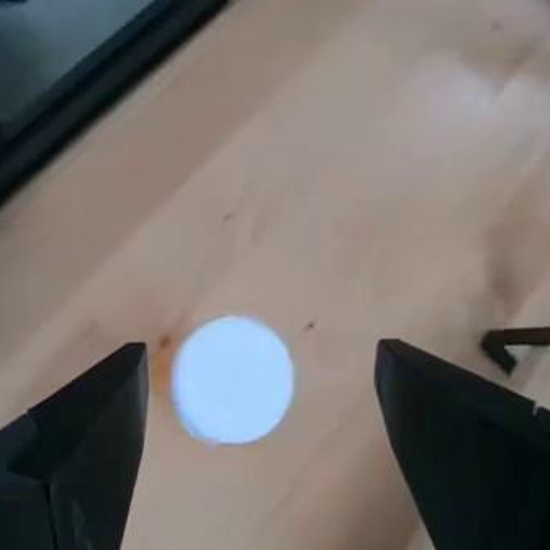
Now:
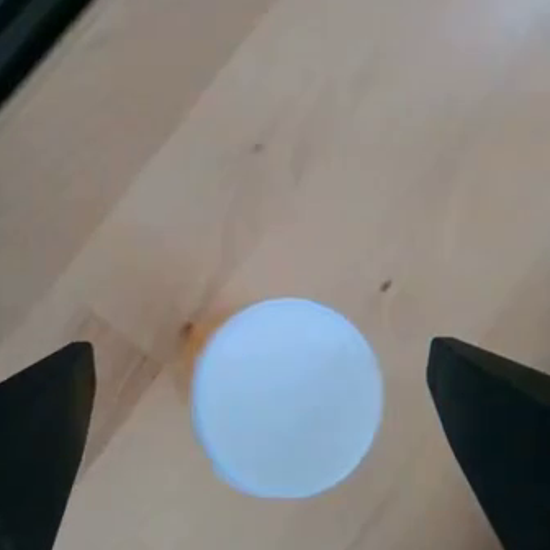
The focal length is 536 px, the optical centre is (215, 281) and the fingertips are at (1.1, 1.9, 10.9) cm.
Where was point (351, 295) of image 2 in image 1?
[286, 327]
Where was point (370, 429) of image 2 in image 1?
[284, 407]
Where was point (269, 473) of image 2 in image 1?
[219, 426]
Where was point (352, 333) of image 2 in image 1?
[283, 350]
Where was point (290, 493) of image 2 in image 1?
[232, 440]
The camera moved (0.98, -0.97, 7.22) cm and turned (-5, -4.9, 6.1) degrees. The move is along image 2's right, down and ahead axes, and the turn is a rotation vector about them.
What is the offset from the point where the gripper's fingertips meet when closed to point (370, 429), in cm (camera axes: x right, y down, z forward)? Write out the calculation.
Match in image 1: (284, 407)
Lens distortion: small
With the camera's turn undone = (284, 407) rotated by (5, 4.9, -6.1) degrees = (340, 350)
Disparity in y = 350 - 429 = -79 px
Pixels from centre = 350 - 281 = 69 px
Depth = (focal length × move down - pixels from centre × move ahead) / disparity = (536 × (-0.97) - 69 × 7.22) / (-79) = (-519.92 - 498.18) / (-79) = -1018.1 / (-79) = 12.9 cm
Right of the camera = (x - centre x) × depth / focal length = (370 - 215) × 12.9 / 536 = 3.7 cm
Down from the camera = (y - centre y) × depth / focal length = (429 - 281) × 12.9 / 536 = 3.6 cm
Offset = (right, down, depth) - fingertips = (3.7, 3.6, 12.9) - (1.1, 1.9, 10.9) = (2.6, 1.7, 2.0) cm
Would the fingertips close on that exact spot? no
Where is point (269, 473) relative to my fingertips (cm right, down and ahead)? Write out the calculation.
Match in image 1: (219, 426)
Lens distortion: small
With the camera's turn undone = (219, 426) rotated by (5, 4.9, -6.1) degrees = (277, 374)
Disparity in y = 374 - 473 = -99 px
Pixels from centre = 374 - 281 = 93 px
Depth = (focal length × move down - pixels from centre × move ahead) / disparity = (536 × (-0.97) - 93 × 7.22) / (-99) = (-519.92 - 671.46) / (-99) = -1191.38 / (-99) = 12.0 cm
Right of the camera = (x - centre x) × depth / focal length = (269 - 215) × 12.0 / 536 = 1.2 cm
Down from the camera = (y - centre y) × depth / focal length = (473 - 281) × 12.0 / 536 = 4.3 cm
Offset = (right, down, depth) - fingertips = (1.2, 4.3, 12.0) - (1.1, 1.9, 10.9) = (0.1, 2.4, 1.1) cm
Would the fingertips close on that exact spot? no
